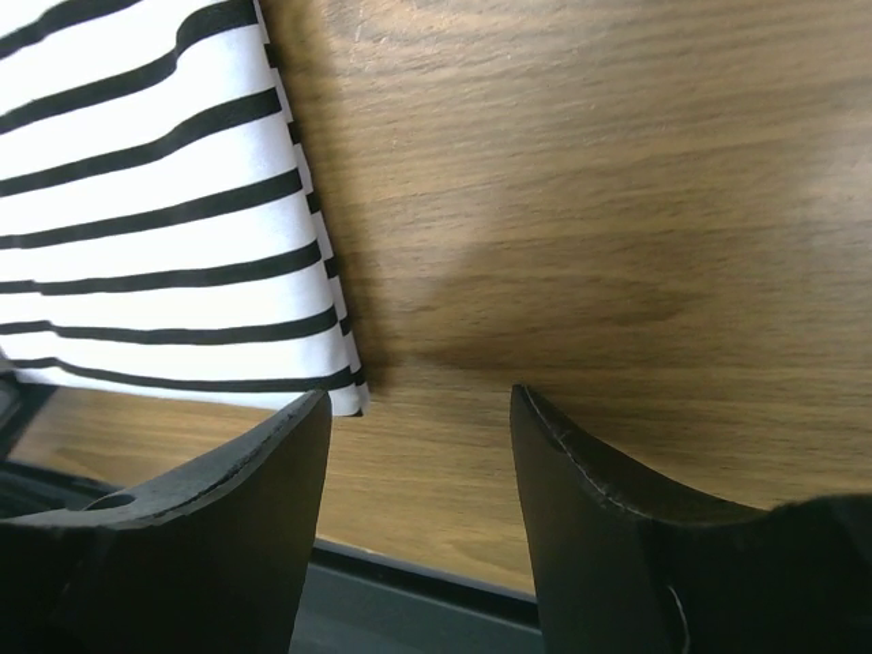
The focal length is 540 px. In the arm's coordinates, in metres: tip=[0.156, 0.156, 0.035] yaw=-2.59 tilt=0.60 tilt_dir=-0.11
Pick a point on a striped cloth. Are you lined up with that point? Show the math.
Striped cloth: pixel (205, 169)
Going straight down, the gripper lands at: (448, 370)
Error right in the picture ~ -0.056 m
Error up in the picture ~ 0.059 m
Picture right, in the arm's axes = (cos(yaw), sin(yaw)) = (cos(-2.59), sin(-2.59)) = (-0.852, -0.524)
Picture up, in the arm's axes = (-sin(yaw), cos(yaw)) = (0.524, -0.852)
Move = error right * picture right + error up * picture up = -0.056 * (-0.852, -0.524) + 0.059 * (0.524, -0.852) = (0.079, -0.021) m
Goal = tip + move = (0.156, 0.156) + (0.079, -0.021) = (0.235, 0.135) m
Length of the move = sqrt(0.079**2 + (-0.021)**2) = 0.082 m
Lined up (within 0.02 m)? 0.082 >= 0.02, so no
